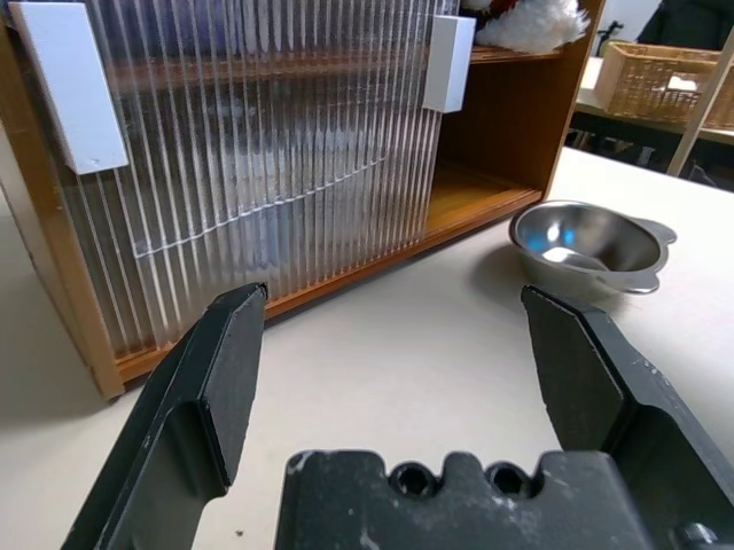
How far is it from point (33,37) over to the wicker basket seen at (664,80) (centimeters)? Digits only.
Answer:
116.7
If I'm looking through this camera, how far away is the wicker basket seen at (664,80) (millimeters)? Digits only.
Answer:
967
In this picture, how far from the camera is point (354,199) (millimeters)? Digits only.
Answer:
314
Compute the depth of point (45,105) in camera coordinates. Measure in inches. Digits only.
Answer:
6.8
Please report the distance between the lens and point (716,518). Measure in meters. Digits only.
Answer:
0.059
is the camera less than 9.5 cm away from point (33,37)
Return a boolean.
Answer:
False
